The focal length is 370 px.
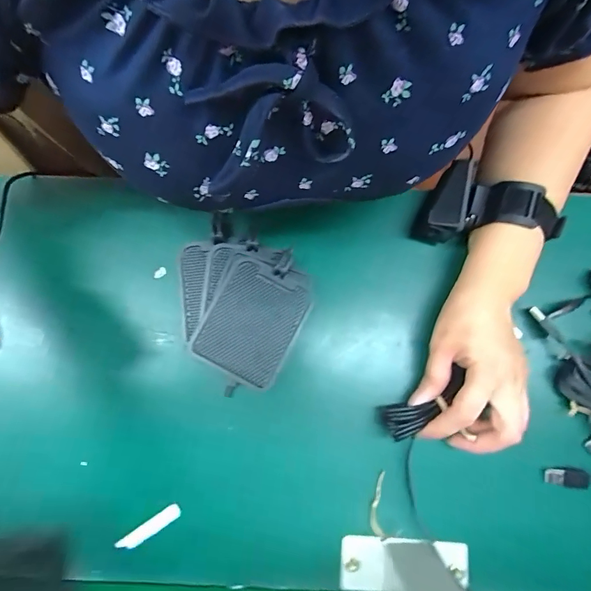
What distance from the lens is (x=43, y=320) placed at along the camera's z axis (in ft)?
1.110

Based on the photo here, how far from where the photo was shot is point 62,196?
354mm

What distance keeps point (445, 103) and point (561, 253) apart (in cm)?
28.1

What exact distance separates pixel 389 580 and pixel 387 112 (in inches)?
12.78

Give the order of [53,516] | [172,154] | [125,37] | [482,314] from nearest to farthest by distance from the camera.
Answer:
[125,37]
[172,154]
[482,314]
[53,516]

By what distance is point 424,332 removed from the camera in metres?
0.315

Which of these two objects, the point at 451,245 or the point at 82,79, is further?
the point at 451,245

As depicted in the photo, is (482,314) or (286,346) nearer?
(482,314)

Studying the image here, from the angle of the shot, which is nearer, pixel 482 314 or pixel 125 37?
pixel 125 37

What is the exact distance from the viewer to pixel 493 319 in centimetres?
28.1

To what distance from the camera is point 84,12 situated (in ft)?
0.528

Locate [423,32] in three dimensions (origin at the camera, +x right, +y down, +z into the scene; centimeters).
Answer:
(5.8, -12.0, 16.8)

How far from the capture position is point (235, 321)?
0.322 meters

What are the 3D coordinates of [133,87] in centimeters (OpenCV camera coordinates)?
(-7.9, -10.1, 18.0)

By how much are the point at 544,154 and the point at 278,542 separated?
39.1 centimetres

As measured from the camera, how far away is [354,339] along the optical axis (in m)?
0.332

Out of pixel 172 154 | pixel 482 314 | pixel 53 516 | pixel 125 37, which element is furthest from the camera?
pixel 53 516

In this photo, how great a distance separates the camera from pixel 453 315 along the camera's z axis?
29.5 centimetres

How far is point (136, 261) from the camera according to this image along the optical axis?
35.9cm

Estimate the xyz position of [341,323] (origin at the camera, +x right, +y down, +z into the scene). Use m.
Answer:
(0.042, 0.025, 0.335)

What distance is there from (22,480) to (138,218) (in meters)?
0.244

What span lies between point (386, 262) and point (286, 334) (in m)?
0.117

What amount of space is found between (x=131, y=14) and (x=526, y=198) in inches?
11.27
